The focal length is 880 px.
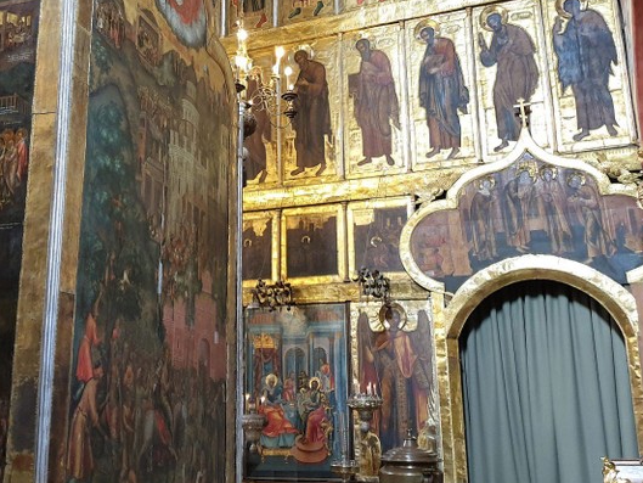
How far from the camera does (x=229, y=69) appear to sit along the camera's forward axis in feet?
21.2

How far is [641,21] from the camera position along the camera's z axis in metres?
10.2

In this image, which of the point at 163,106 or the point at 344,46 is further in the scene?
the point at 344,46

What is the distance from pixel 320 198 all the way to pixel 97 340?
303 inches

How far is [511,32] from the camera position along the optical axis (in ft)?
38.5

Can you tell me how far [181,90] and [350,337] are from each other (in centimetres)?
634

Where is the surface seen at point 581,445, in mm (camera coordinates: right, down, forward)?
(3021, 2373, 10946)

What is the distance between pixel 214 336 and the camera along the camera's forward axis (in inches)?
229

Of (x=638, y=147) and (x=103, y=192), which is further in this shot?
(x=638, y=147)

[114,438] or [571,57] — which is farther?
[571,57]

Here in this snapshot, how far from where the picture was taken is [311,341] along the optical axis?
1153 cm

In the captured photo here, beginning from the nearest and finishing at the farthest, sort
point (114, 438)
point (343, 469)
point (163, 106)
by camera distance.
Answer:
point (114, 438)
point (163, 106)
point (343, 469)

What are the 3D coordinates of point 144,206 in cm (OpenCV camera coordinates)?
(-101, -20, 494)

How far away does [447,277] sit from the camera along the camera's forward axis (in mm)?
11187

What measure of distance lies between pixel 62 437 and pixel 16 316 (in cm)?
59

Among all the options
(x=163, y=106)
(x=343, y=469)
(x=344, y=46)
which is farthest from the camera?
(x=344, y=46)

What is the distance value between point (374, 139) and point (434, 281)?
211cm

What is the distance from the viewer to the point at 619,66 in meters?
11.1

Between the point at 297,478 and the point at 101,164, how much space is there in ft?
24.6

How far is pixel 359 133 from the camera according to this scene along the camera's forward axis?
12027 mm

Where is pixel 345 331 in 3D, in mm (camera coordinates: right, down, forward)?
(295, 1132, 11422)

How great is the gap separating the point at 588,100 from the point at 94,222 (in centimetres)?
826

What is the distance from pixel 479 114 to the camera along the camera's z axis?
38.0 ft
